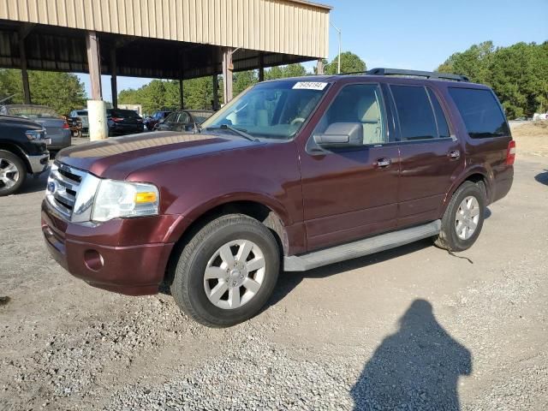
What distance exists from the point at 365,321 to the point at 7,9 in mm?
15146

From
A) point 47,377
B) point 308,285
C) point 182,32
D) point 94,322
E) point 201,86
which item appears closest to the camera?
point 47,377

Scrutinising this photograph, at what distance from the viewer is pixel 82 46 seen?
97.3 feet

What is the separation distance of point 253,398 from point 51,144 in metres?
12.3

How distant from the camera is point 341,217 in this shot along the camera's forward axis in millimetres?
3693

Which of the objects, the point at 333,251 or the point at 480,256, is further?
the point at 480,256

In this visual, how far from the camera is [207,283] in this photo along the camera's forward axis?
9.95 ft

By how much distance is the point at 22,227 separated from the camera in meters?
5.58

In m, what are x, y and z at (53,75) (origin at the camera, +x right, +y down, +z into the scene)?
(-32.29, -19.00, 62.53)

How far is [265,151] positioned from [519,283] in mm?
2881

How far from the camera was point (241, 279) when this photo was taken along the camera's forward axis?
10.4ft

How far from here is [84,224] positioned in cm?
280

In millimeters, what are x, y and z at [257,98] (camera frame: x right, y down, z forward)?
(-165, -1053, 4219)

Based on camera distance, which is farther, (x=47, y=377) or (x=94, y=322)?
(x=94, y=322)

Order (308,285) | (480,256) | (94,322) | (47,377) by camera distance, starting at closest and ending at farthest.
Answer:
1. (47,377)
2. (94,322)
3. (308,285)
4. (480,256)

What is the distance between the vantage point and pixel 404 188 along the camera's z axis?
4.14 meters

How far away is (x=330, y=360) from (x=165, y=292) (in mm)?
1655

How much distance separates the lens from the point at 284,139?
3438mm

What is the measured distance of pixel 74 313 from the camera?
336 cm

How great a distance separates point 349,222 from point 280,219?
76 centimetres

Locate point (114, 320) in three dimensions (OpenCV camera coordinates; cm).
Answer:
(-123, 88, 328)

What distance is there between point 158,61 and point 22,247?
32780 millimetres

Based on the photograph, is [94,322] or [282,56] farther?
[282,56]
